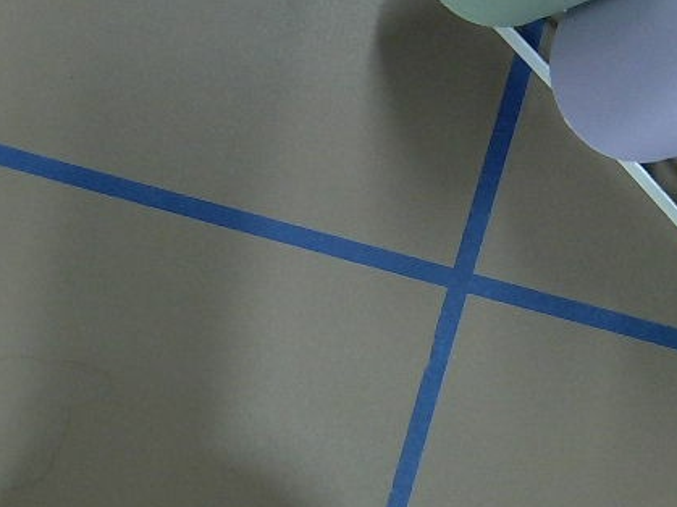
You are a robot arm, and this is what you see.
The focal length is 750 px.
Q1. How much distance separates the camera from pixel <377, 238> (meters)? Leave out the unit.
A1. 0.366

Q2. i need the depth for pixel <369, 223>
Report lengths in meters. Leave out the unit.
A2. 0.365

Q3. Guess how far pixel <424, 8> is from the lens. Report lengths in meters. Leave out the unit.
A3. 0.362

Q4. I'd like the distance from the camera to pixel <674, 286>. Report lengths in meters. Leave out the unit.
A4. 0.375

Q5. Need depth of pixel <70, 233> from the camera. Report lengths in meters. Leave out the unit.
A5. 0.357

Q6. Quick check: how far is pixel <674, 286> from pixel <165, 370> (meters)? Leave out the unit.
A6. 0.251

Q7. Along the viewing direction, how far away is pixel <165, 370> (meters)? Leave out the unit.
A7. 0.363

Q8. Pixel <21, 465> — depth (meters)? Leave out the unit.
A8. 0.361

